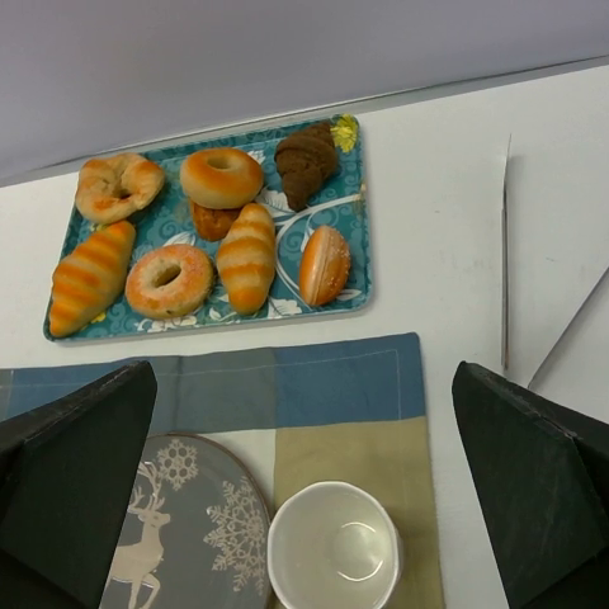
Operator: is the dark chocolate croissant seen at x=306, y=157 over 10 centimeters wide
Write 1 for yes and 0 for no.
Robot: 0
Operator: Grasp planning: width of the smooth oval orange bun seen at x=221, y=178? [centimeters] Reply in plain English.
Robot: A grasp on the smooth oval orange bun seen at x=221, y=178 requires a jaw opening of about 9.1 centimeters.
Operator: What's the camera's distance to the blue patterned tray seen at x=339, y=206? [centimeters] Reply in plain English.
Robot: The estimated depth of the blue patterned tray seen at x=339, y=206 from the camera is 55.5 centimeters.
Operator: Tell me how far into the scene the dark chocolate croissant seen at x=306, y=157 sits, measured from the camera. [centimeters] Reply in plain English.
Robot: The distance between the lens and the dark chocolate croissant seen at x=306, y=157 is 54.5 centimeters.
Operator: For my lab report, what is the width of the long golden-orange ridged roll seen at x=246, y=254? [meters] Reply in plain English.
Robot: The width across the long golden-orange ridged roll seen at x=246, y=254 works out to 0.060 meters.
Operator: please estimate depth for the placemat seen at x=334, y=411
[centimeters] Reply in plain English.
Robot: The placemat seen at x=334, y=411 has a depth from the camera of 45.3 centimeters.
